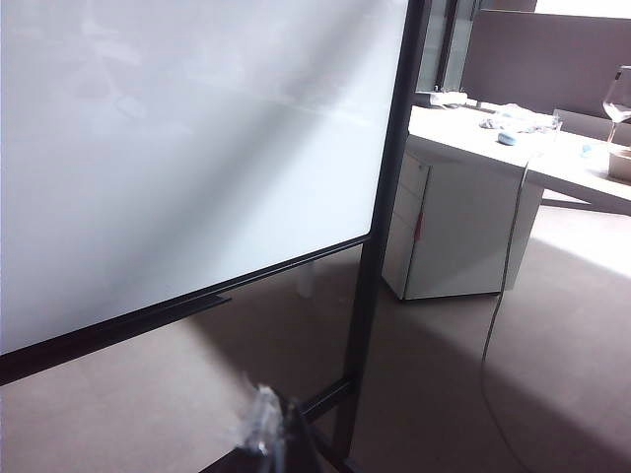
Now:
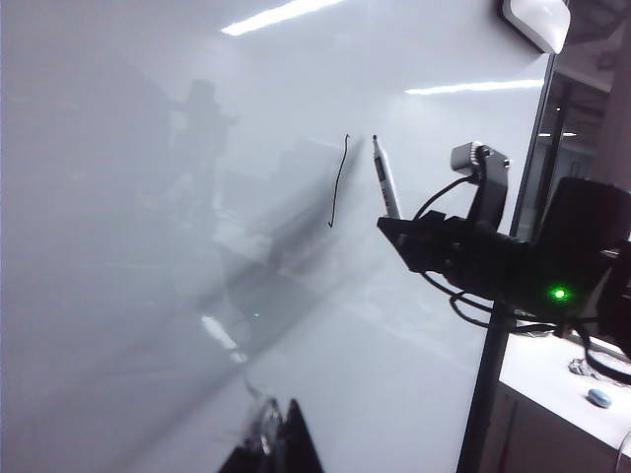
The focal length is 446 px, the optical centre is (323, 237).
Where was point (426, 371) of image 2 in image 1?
[344, 49]
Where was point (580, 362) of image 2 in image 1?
[489, 120]
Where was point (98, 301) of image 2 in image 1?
out of view
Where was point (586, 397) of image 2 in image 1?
[495, 141]
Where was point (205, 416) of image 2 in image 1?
[67, 46]
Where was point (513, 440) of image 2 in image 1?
[427, 208]
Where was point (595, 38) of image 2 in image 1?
out of view
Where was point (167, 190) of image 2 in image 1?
out of view
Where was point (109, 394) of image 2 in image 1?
out of view
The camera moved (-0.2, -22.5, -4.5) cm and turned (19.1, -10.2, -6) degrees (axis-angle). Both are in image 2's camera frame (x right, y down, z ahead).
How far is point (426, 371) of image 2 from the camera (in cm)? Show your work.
Match in image 1: (344, 49)
Lens distortion: small
With the camera's turn undone = (344, 49) rotated by (-19.1, 10.2, 6) degrees = (432, 212)
Shift in y = 212 - 371 = -159 px
Pixels from centre = 212 - 237 = -25 px
Depth = (focal length * move down - pixels from centre * move ahead) / shift = (446 * (-22.5) - (-25) * (-4.5)) / (-159) = (-10035 - 112.5) / (-159) = -10147.5 / (-159) = 63.8 cm
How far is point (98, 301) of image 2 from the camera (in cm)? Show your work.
Match in image 1: out of view, so can't triangulate
Depth ~ 37.4 cm
